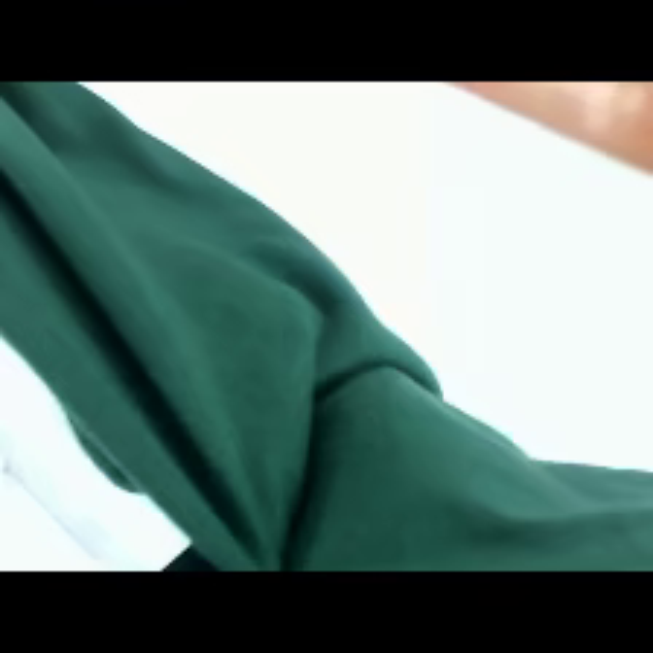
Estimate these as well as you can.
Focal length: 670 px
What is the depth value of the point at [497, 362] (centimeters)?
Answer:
approx. 67.4 cm
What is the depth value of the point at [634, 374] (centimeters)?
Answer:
approx. 64.8 cm
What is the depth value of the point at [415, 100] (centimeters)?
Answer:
approx. 79.3 cm
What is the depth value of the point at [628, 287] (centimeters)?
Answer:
approx. 67.8 cm
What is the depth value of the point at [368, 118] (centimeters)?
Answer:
approx. 79.2 cm
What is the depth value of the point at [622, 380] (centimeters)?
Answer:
approx. 64.7 cm
